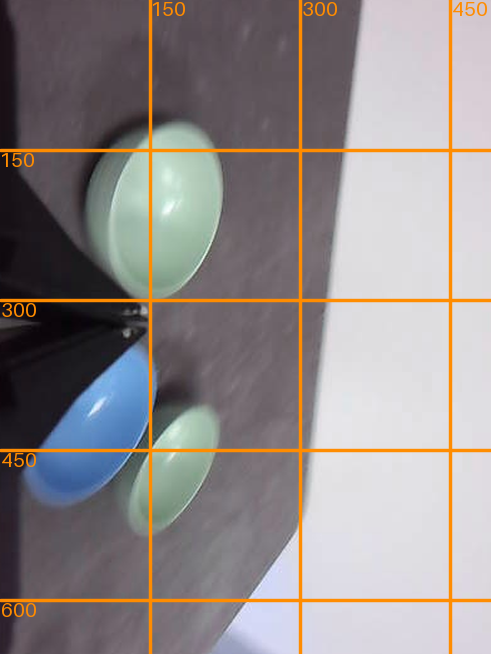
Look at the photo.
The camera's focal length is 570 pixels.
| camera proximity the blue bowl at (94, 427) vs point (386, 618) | The blue bowl at (94, 427). |
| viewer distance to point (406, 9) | 713 mm. |
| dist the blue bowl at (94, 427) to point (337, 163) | 538 mm. |
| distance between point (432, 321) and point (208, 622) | 642 mm. |
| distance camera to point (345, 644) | 1318 mm. |
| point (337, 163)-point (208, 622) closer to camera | Point (337, 163). |
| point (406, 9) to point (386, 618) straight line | 1116 mm. |
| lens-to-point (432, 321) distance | 872 mm. |
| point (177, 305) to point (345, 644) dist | 1071 mm. |
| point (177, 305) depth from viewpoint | 615 mm. |
